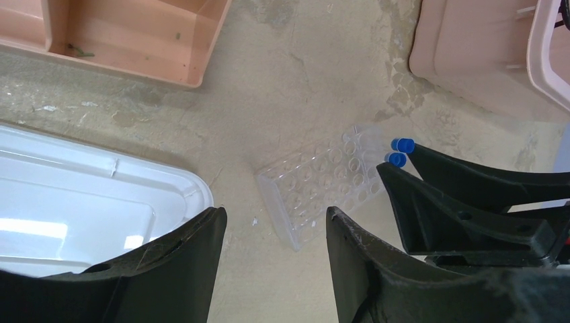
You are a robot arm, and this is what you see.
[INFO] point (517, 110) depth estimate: 0.38 metres.
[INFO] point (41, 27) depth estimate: 0.16 metres.
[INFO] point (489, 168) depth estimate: 0.23 metres.
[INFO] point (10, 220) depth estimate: 0.19 metres.
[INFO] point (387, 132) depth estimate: 0.36 metres.
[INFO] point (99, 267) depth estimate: 0.07 metres.
